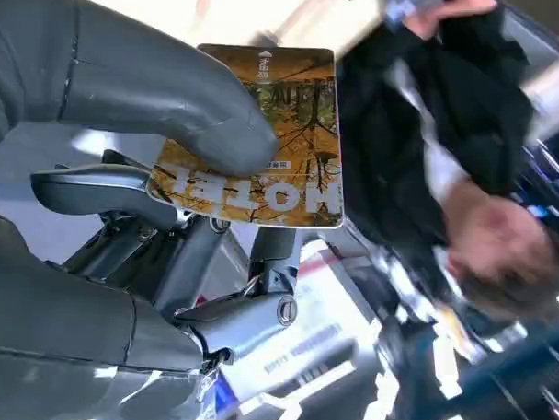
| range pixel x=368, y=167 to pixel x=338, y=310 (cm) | 398.9 |
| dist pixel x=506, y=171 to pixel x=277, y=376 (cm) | 392.1 |
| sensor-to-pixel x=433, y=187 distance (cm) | 80.9 |
